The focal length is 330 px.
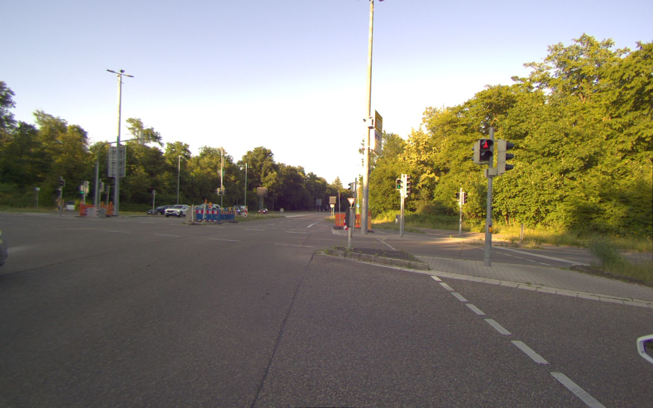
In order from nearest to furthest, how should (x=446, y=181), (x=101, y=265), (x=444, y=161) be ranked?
(x=101, y=265)
(x=446, y=181)
(x=444, y=161)

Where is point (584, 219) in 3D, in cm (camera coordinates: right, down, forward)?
(1858, 88, 2436)

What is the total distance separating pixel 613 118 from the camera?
97.8ft

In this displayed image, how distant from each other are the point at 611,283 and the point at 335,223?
18.6 metres

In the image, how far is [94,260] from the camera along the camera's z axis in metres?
7.41

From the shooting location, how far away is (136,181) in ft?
198

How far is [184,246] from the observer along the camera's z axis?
10.0 m

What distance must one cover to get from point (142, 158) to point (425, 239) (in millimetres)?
64565

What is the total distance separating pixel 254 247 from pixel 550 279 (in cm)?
784

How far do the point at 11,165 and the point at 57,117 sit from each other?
92.6 ft

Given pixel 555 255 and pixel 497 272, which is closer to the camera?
pixel 497 272

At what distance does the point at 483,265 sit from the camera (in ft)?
27.9

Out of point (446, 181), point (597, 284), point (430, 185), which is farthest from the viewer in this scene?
point (430, 185)

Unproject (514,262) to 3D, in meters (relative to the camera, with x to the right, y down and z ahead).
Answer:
(4.96, 1.45, 8.95)

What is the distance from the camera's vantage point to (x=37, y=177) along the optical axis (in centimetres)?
5612

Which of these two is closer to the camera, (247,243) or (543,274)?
(543,274)

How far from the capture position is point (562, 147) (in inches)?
1046

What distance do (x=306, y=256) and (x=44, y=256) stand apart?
6054 mm

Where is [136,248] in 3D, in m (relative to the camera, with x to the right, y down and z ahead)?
(-5.38, 1.13, 9.37)

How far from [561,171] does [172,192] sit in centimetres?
6278

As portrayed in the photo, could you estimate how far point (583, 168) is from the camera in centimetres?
2616

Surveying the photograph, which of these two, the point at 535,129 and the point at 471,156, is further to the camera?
the point at 535,129

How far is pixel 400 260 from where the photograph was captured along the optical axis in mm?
8266
